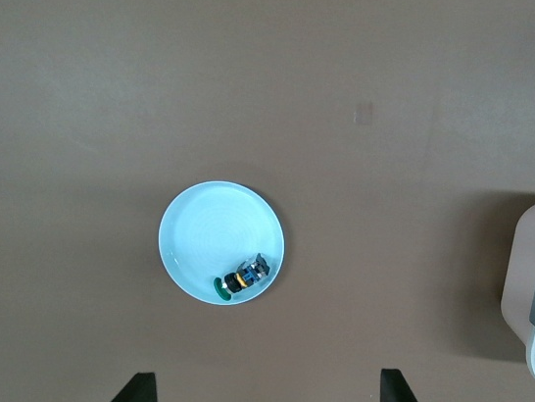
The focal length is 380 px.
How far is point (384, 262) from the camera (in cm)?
55.6
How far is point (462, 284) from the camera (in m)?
0.56
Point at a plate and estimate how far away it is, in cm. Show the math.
Pixel: (218, 223)
Opposite edges: (159, 243), (283, 243)
Apparent size = 283 − 159 = 124 px
True size ≈ 18.3 cm
Depth = focal length × true size / apparent size = 380 × 18.3 / 124 = 56.1 cm
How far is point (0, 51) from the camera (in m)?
0.53
